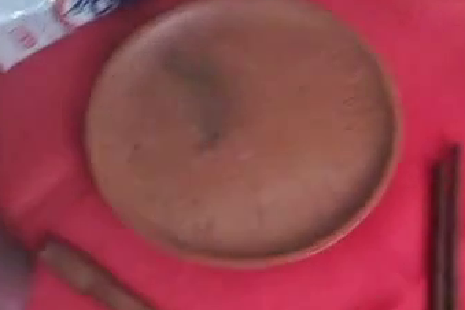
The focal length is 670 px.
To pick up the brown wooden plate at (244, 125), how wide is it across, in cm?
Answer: 14.4cm
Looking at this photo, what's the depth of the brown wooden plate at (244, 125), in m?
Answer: 0.326m
